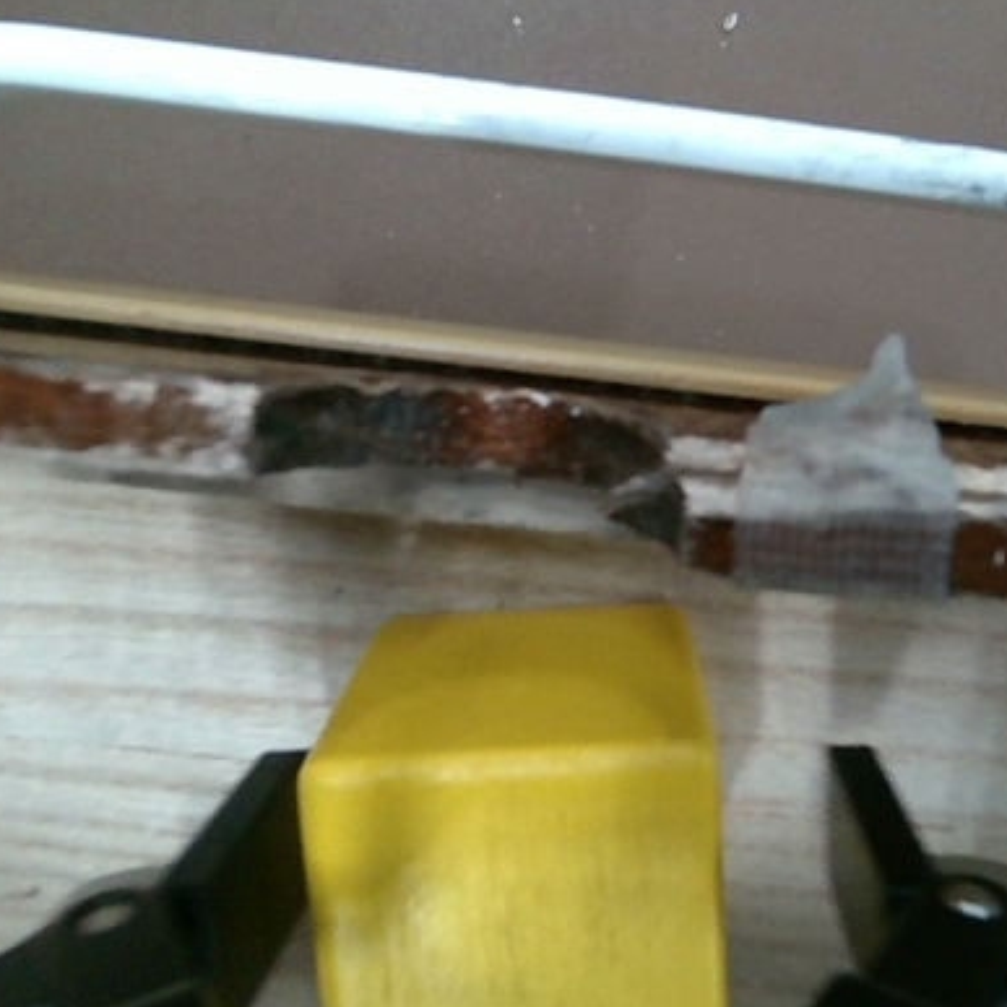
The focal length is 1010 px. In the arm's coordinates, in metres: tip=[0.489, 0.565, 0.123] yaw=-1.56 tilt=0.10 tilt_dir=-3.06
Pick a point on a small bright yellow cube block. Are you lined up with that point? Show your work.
Small bright yellow cube block: pixel (519, 849)
Going straight down, the gripper lands at: (569, 776)
Error right in the picture ≈ -0.003 m
Error up in the picture ≈ 0.020 m (measured parallel to the ground, though from here the point appears below the landing spot)
Picture right, in the arm's axes = (cos(yaw), sin(yaw)) = (cos(-1.56), sin(-1.56)) = (0.011, -1.000)
Picture up, in the arm's axes = (-sin(yaw), cos(yaw)) = (1.000, 0.011)
Move = error right · picture right + error up · picture up = -0.003 · (0.011, -1.000) + 0.020 · (1.000, 0.011) = (0.020, 0.003) m
Goal = tip + move = (0.489, 0.565) + (0.020, 0.003) = (0.509, 0.568) m
Distance to move = √(0.020² + 0.003²) = 0.02022 m
Lined up (within 0.02 m)? 0.02022 ≥ 0.02, so no
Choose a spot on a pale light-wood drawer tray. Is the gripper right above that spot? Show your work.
Pale light-wood drawer tray: pixel (113, 615)
Going straight down, the gripper lands at: (569, 776)
Error right in the picture ≈ -0.070 m
Error up in the picture ≈ 0.030 m
Picture right, in the arm's axes = (cos(yaw), sin(yaw)) = (cos(-1.56), sin(-1.56)) = (0.011, -1.000)
Picture up, in the arm's axes = (-sin(yaw), cos(yaw)) = (1.000, 0.011)
Move = error right · picture right + error up · picture up = -0.070 · (0.011, -1.000) + 0.030 · (1.000, 0.011) = (0.029, 0.070) m
Goal = tip + move = (0.489, 0.565) + (0.029, 0.070) = (0.518, 0.635) m
Distance to move = √(0.029² + 0.070²) = 0.076 m
Lined up (within 0.02 m)? 0.076 ≥ 0.02, so no
